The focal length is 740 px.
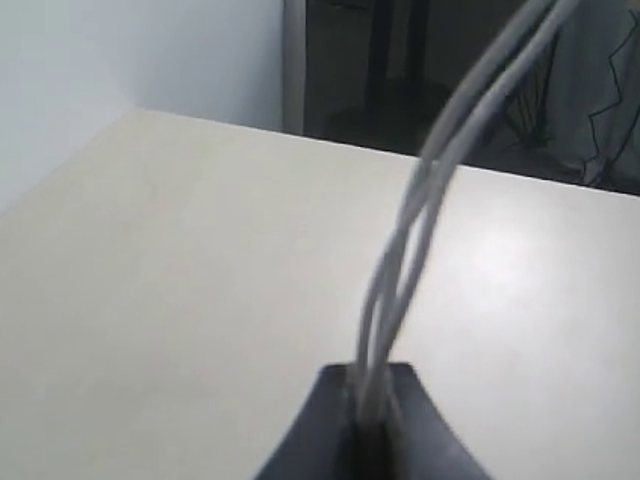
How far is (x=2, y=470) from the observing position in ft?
1.645

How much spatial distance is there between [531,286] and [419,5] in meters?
1.920

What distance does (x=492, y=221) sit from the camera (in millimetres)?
750

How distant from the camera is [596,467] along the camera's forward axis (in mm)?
509

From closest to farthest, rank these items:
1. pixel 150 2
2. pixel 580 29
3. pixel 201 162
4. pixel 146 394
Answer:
pixel 146 394 < pixel 201 162 < pixel 150 2 < pixel 580 29

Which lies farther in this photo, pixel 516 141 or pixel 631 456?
pixel 516 141

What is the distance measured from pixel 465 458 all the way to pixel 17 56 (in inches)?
28.16

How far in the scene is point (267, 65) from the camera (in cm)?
135.8

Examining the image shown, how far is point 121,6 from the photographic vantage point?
33.76 inches

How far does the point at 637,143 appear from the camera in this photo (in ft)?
6.592

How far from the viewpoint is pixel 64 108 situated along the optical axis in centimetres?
79.4

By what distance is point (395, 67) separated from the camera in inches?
101.29

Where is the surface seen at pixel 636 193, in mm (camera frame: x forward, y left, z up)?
(1995, -861, 128)

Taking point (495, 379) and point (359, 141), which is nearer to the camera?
point (495, 379)

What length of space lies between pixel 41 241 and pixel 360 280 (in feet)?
0.969

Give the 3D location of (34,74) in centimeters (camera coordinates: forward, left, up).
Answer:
(73.5, 27.5, 16.0)

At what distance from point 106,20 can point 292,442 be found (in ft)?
2.697

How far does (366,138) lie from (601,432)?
1.802 metres

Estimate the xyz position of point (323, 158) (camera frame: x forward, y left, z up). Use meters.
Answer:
(0.845, -0.004, 0.093)

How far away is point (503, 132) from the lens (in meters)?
2.280

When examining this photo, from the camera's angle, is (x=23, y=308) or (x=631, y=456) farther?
(x=23, y=308)

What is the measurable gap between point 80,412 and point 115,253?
0.610 ft

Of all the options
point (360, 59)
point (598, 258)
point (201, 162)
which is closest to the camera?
point (598, 258)
